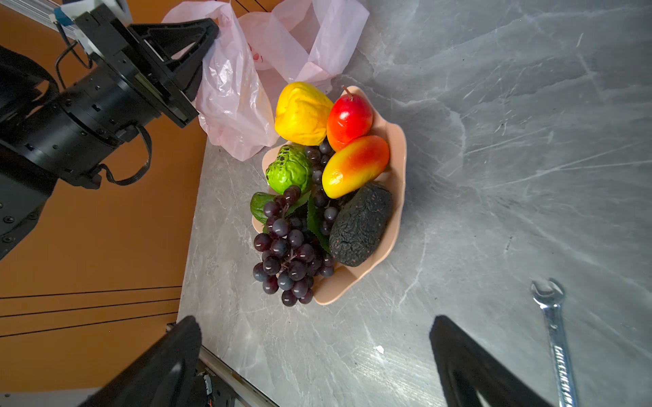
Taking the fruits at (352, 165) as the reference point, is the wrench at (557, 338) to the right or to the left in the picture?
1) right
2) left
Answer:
1
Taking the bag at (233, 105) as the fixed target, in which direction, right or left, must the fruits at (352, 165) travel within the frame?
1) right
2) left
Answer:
2
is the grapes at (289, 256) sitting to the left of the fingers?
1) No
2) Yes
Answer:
2
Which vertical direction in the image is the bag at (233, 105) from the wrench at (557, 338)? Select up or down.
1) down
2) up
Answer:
2
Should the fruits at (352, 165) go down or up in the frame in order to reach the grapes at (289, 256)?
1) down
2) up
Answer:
1
